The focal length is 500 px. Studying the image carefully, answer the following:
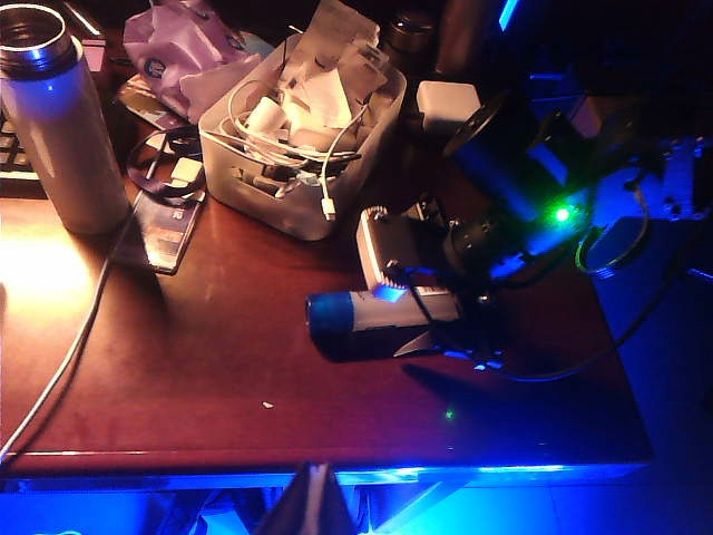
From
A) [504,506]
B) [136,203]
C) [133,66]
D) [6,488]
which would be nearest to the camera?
[6,488]

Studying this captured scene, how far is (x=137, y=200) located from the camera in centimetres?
52.1

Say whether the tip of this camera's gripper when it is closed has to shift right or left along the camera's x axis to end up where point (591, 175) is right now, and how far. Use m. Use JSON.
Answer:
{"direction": "right", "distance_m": 0.154}

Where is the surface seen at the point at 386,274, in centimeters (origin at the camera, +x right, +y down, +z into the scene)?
(1.4, 0.4, 36.5)

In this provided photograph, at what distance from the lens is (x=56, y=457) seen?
1.262 feet

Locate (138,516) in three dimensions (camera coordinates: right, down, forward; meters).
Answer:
(-0.459, 0.500, 1.026)

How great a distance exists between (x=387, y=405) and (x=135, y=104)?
1.461 feet

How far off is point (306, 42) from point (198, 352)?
0.36 metres

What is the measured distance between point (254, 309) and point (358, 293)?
0.10 meters

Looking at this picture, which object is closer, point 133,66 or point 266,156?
point 266,156

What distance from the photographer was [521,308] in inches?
20.91

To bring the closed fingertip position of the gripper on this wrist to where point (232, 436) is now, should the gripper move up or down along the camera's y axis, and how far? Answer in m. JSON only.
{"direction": "down", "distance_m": 0.098}

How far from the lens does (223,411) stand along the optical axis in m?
0.42

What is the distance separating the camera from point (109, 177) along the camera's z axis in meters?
0.46

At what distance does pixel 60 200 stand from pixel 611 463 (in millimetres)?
545

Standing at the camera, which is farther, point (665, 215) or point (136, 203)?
point (136, 203)

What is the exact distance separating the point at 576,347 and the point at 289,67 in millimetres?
433

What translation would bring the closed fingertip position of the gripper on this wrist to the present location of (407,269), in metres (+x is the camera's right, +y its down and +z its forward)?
(0.040, -0.038, 0.280)

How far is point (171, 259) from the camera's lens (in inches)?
19.36

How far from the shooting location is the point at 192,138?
568mm

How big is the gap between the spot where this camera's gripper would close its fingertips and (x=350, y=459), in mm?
344

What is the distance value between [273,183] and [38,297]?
230 mm

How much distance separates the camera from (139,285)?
47.2 centimetres

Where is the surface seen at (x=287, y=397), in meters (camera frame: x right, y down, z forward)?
(-0.067, 0.111, 0.437)

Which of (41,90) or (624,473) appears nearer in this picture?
(41,90)

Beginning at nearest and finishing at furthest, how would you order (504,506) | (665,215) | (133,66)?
(665,215)
(133,66)
(504,506)

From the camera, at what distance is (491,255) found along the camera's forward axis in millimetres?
389
